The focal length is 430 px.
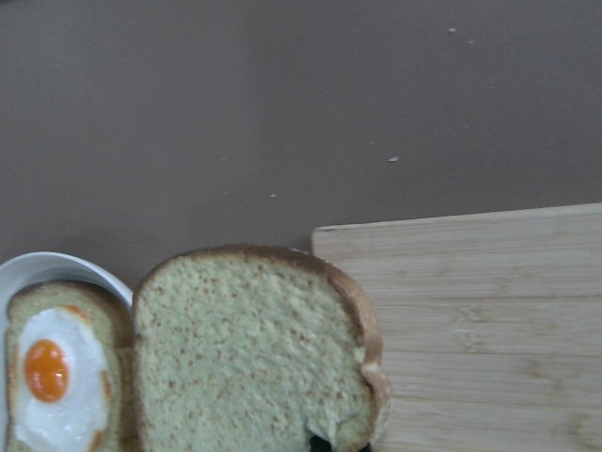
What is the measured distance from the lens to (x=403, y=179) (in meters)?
0.232

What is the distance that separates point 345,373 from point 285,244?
0.114m

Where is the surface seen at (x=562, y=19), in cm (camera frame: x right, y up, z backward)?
(12.3, 9.7, -20.5)

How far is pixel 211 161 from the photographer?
0.900 ft

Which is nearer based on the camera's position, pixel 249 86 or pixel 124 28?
pixel 249 86

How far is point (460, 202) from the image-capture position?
0.727ft

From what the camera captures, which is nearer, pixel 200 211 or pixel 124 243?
pixel 200 211

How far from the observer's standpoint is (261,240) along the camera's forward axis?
26.3 cm

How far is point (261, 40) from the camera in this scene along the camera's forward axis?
10.24 inches

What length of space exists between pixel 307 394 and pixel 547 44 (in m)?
0.194

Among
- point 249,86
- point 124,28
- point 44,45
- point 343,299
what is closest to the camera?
point 343,299

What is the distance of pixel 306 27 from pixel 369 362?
0.622 feet

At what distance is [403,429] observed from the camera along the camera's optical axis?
0.213 m

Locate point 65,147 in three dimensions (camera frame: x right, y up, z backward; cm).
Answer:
(-17.3, 5.6, -31.7)

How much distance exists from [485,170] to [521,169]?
0.016m

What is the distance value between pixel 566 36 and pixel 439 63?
0.058 m

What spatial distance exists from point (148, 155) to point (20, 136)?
0.404 feet

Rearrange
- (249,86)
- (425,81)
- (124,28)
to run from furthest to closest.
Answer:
(124,28) > (249,86) > (425,81)

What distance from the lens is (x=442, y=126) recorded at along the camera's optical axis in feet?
0.737

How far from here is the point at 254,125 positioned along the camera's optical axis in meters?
0.263

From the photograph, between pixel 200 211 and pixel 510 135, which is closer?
pixel 510 135

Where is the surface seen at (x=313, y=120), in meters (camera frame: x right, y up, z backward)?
(0.007, 0.060, -0.250)

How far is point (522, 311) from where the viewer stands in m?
0.194
